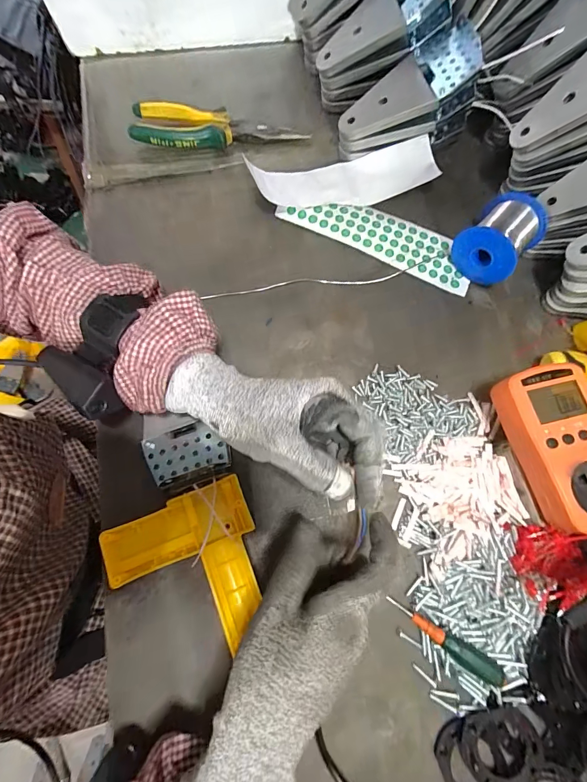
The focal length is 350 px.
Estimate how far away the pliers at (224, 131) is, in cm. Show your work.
Edge pixels: (133, 123), (310, 139)
True size across the line of sight ≈ 20.3 cm
Size in pixels = √((310 − 133)² + (139 − 123)²) = 178 px
Depth = focal length × true size / size in pixels = 350 × 20.3 / 178 = 39.9 cm
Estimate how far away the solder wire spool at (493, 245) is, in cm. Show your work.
Edge pixels: (463, 276), (538, 200)
True size across the line of sight ≈ 10.9 cm
Size in pixels = √((538 − 463)² + (276 − 200)²) = 107 px
Depth = focal length × true size / size in pixels = 350 × 10.9 / 107 = 35.7 cm
